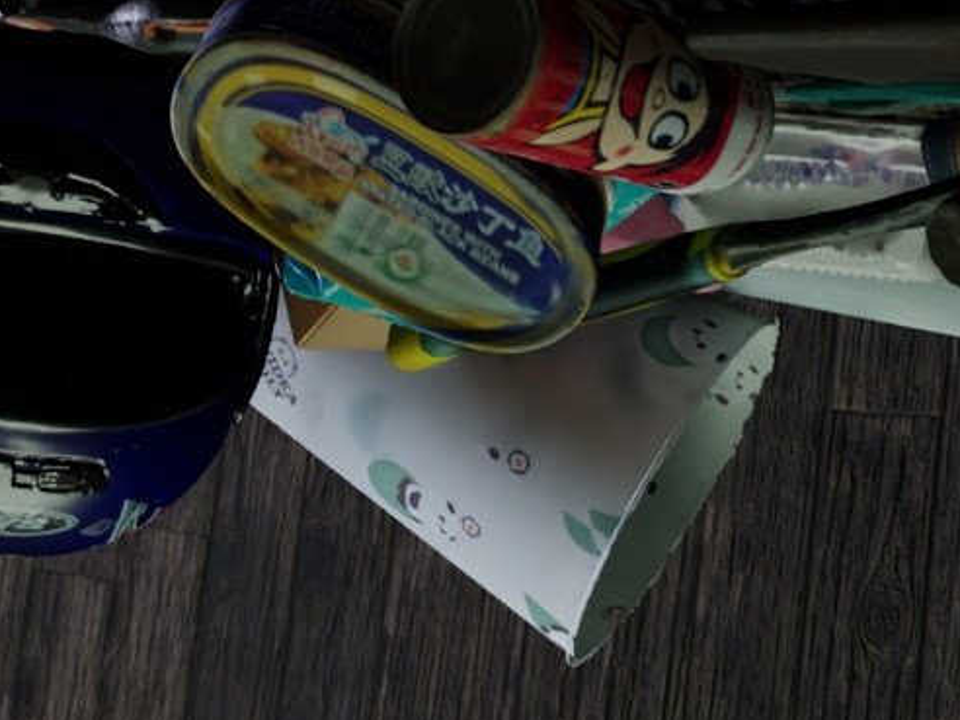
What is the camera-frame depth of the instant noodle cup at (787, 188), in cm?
80.4
